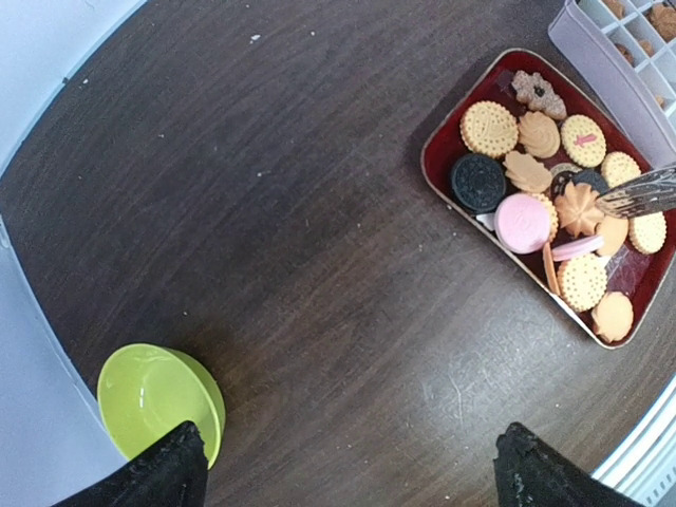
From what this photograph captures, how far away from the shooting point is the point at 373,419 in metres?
0.263

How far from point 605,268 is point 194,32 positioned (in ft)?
1.478

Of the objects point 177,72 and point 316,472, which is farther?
point 177,72

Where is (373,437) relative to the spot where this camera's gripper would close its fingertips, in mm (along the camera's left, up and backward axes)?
(-20, -86, -169)

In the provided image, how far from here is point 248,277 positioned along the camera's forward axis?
0.274 m

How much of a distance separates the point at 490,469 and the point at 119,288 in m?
0.367

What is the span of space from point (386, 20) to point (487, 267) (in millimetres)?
240

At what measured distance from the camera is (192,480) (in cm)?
8.3

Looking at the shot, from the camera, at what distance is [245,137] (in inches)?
10.97

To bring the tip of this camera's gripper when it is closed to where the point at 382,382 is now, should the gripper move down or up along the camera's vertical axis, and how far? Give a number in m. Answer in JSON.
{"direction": "down", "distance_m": 0.038}

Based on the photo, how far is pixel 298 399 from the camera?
0.877 feet

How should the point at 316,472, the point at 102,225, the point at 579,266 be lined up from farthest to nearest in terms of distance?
1. the point at 102,225
2. the point at 316,472
3. the point at 579,266

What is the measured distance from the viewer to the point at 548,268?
231 mm

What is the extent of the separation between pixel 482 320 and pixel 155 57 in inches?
15.76

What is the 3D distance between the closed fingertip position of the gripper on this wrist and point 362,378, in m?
0.176

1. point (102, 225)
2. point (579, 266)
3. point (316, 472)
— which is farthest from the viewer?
point (102, 225)

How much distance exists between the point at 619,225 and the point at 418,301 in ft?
0.604

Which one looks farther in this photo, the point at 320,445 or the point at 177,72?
the point at 177,72

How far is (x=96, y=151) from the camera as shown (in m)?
0.291

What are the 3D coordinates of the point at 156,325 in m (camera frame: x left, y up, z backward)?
(0.166, -0.054, -0.278)

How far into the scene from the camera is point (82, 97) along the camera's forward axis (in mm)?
297

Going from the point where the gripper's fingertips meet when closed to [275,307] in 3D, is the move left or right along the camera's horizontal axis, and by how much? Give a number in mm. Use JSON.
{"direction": "left", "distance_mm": 57}

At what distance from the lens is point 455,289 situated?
263 millimetres

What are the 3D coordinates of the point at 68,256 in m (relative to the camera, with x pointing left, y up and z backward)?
(0.286, 0.009, -0.288)

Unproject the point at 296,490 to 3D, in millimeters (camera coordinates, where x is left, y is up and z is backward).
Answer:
(44, -196, -264)

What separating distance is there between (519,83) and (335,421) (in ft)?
1.051

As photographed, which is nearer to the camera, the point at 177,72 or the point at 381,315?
the point at 381,315
